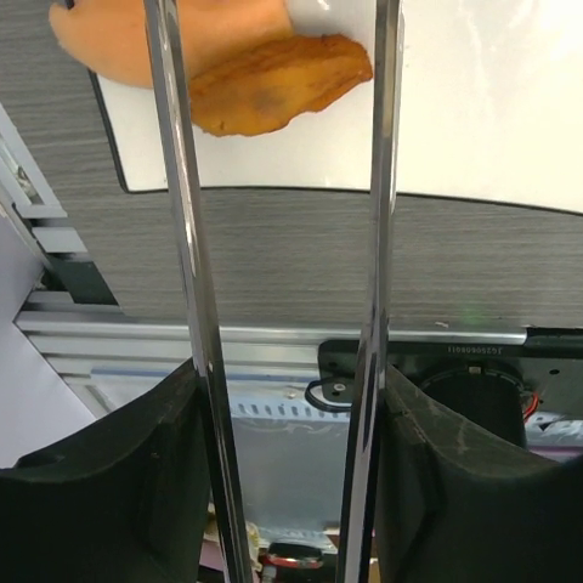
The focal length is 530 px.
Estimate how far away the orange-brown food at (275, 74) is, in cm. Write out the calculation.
Physical size ≈ 2.7 cm
Edge pixels: (264, 42), (291, 120)
Apparent size = √((291 − 264)² + (120 − 42)²) = 83 px
Depth = focal length × physical size ÷ apparent size = 530 × 2.7 ÷ 83 = 17.2 cm
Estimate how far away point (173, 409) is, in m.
0.10
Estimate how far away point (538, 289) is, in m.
0.29
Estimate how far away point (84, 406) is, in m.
0.47
